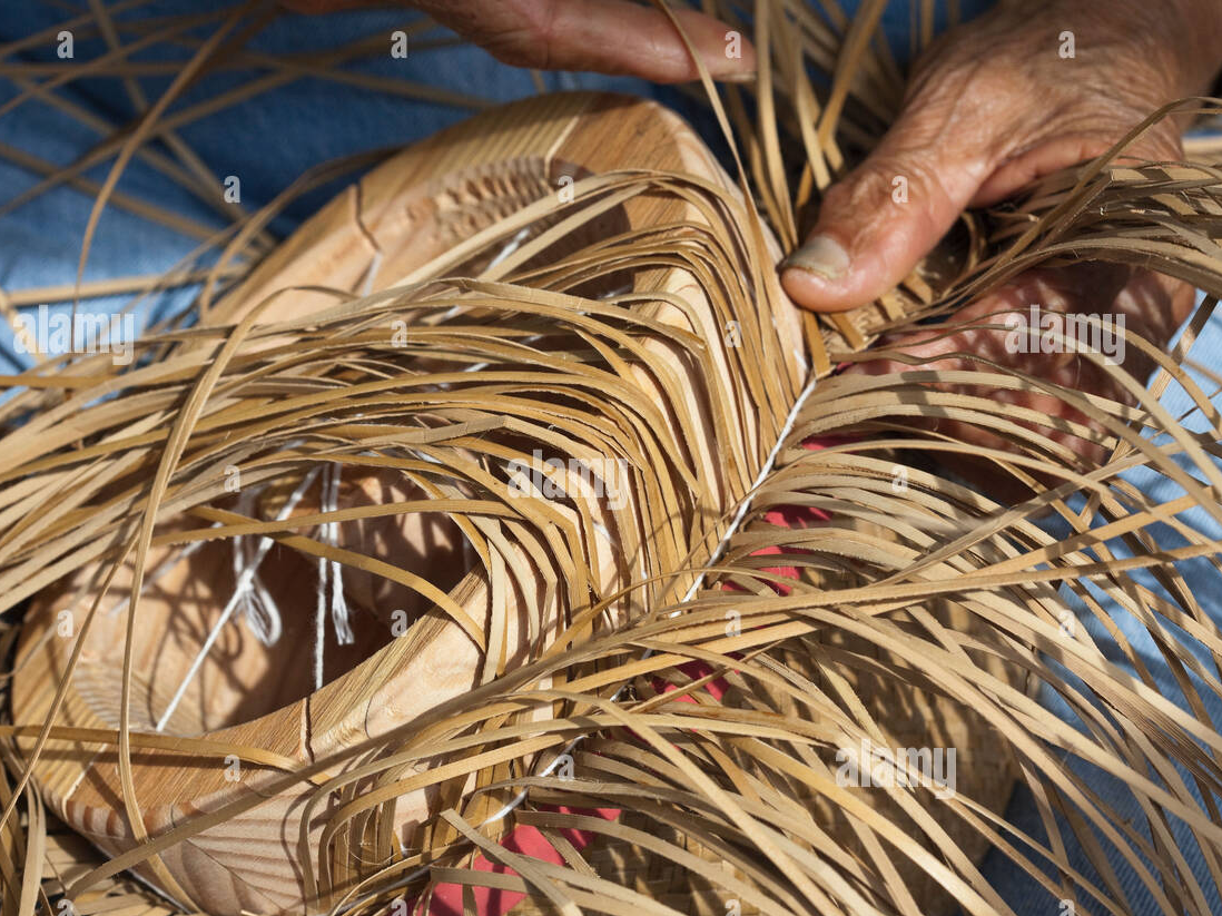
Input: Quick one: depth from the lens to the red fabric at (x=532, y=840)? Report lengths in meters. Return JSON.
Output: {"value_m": 0.317}
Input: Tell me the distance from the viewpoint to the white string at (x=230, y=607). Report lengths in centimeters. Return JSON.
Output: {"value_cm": 38.8}
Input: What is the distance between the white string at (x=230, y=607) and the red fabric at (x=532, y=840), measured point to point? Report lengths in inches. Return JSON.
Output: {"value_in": 4.5}
